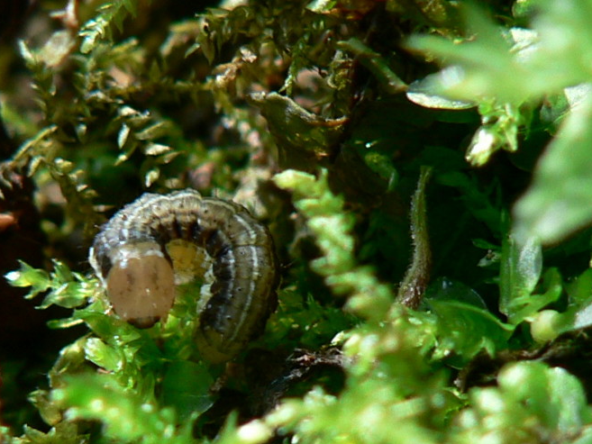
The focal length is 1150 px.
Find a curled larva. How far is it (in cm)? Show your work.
Pixel: (165, 255)
Opposite edges: (100, 231), (275, 300)
Size in pixels = √((275 - 100)² + (300 - 231)²) = 188 px
Actual size ≈ 1.0 cm
Distance from the camera = focal length · actual size / size in pixels = 1150 · 1.0 / 188 = 6.1 cm
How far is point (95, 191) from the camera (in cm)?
6.7
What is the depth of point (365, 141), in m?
0.060
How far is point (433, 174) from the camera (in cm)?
5.9
